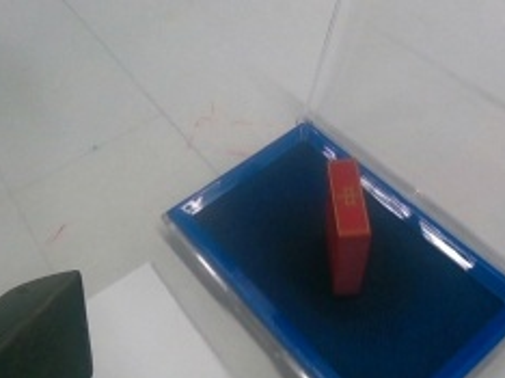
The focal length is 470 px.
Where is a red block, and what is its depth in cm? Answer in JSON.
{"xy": [346, 210], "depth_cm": 15.3}
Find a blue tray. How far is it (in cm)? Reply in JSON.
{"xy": [387, 344], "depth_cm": 17.1}
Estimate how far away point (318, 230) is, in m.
0.199
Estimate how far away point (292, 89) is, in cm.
26.7
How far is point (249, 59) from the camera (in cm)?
28.3
